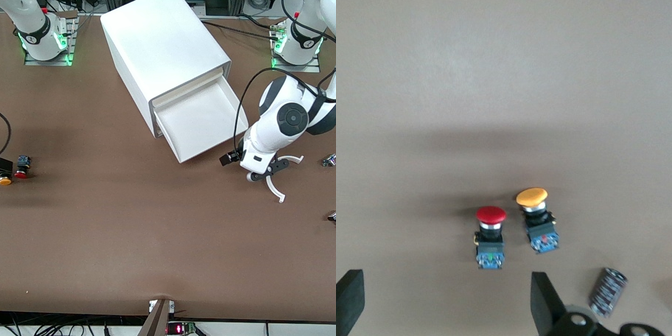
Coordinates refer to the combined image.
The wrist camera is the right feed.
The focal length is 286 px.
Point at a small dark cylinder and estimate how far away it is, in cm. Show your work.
Position in the image: (607, 289)
Opposite edges: (596, 312), (617, 270)
Span in the image = √((617 - 596)² + (312 - 270)²) = 47 px
True span ≈ 6.6 cm
Distance = focal length × true span / span in the image = 286 × 6.6 / 47 = 40.2 cm
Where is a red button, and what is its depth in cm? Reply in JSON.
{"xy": [491, 237], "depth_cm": 36.8}
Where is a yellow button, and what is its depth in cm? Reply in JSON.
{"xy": [537, 218], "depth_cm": 35.8}
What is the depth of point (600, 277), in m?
0.399
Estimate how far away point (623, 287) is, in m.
0.382
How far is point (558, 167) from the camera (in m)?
0.368
